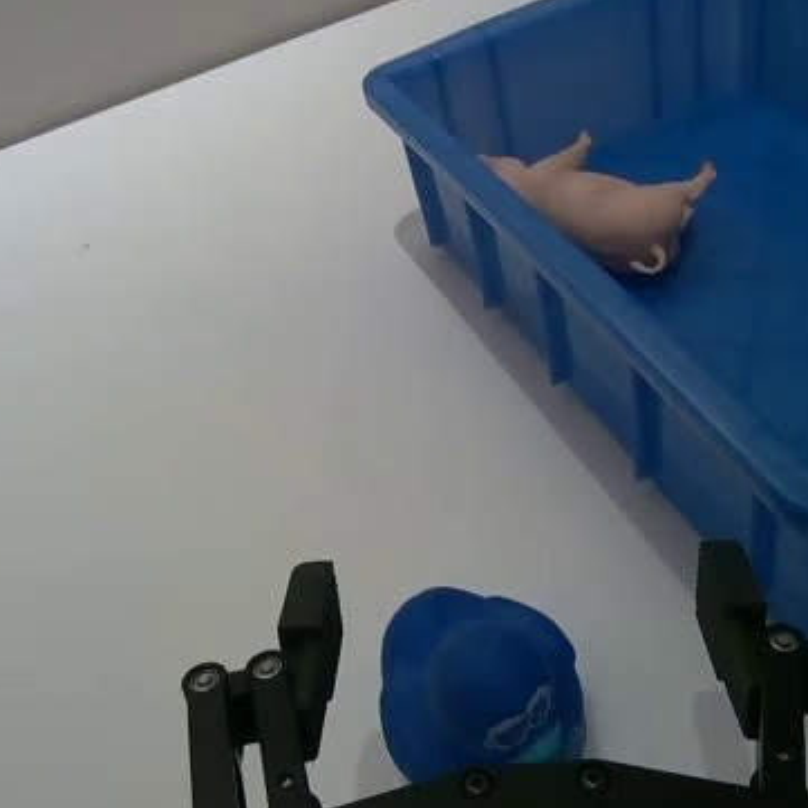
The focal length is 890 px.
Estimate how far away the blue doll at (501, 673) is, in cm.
19.2
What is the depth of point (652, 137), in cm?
38.4
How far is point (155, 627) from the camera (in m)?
0.253
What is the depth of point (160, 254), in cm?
39.1
